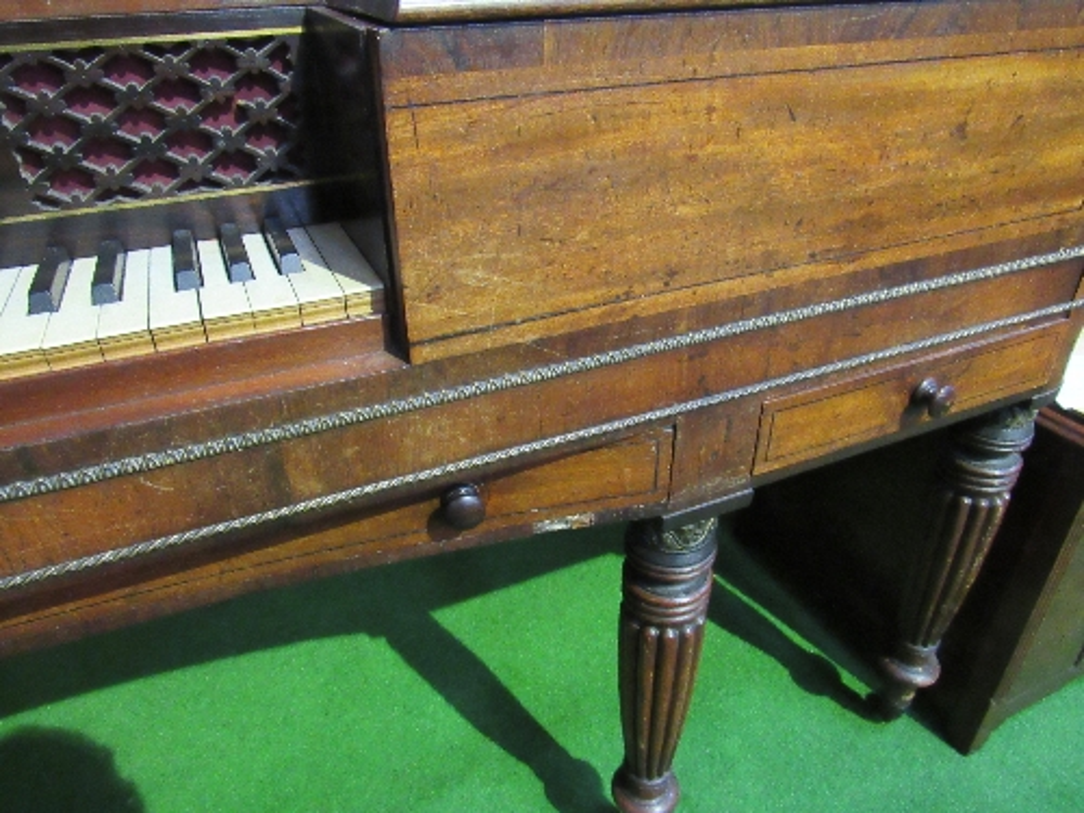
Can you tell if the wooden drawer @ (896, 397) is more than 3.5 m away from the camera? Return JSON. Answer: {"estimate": false}
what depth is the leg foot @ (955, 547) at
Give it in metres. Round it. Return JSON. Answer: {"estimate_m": 1.8}
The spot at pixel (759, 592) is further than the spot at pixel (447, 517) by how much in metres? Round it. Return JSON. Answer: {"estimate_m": 1.1}
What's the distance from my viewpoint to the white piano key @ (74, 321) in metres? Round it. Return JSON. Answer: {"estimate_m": 1.1}
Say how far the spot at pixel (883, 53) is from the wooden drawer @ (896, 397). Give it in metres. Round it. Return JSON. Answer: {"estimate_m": 0.5}
